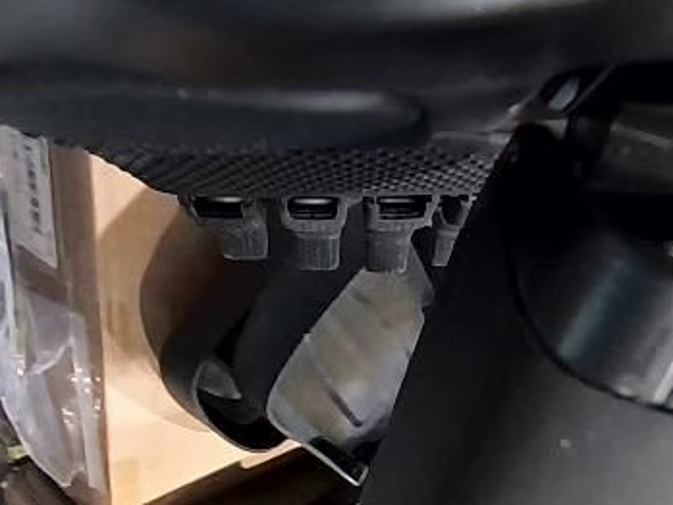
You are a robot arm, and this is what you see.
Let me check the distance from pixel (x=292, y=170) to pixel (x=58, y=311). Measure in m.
0.300 m
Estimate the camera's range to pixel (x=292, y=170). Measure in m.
0.094 m
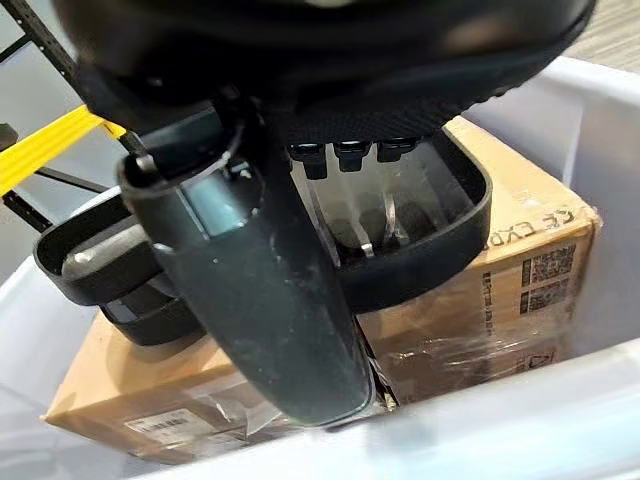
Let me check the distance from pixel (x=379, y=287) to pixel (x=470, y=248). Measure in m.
0.048 m
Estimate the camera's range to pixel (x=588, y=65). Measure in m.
0.175 m
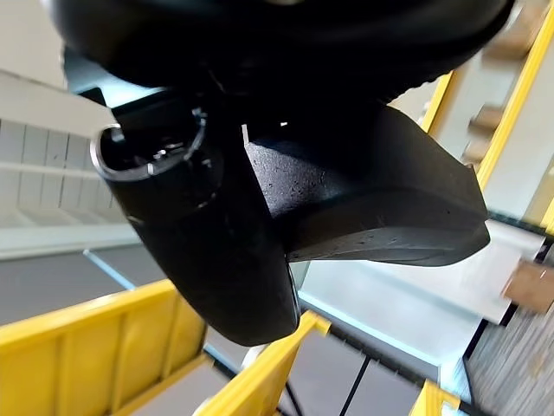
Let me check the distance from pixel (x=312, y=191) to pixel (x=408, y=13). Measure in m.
0.048 m
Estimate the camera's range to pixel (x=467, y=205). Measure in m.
0.105 m
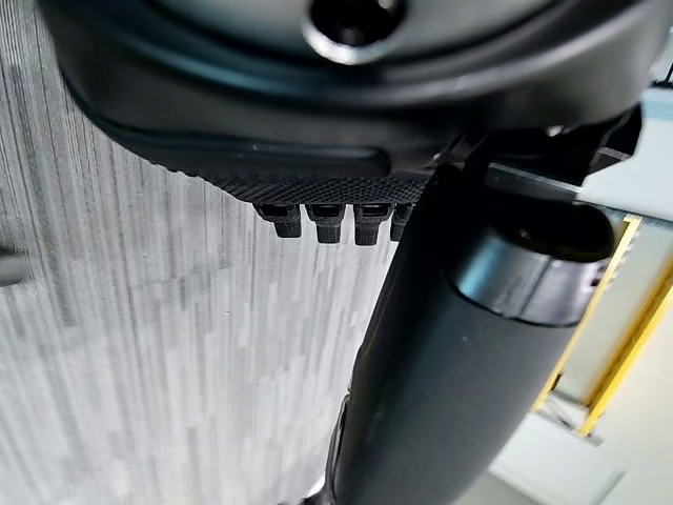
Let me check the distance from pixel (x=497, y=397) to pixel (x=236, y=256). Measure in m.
0.818 m
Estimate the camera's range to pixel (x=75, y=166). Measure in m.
0.503 m
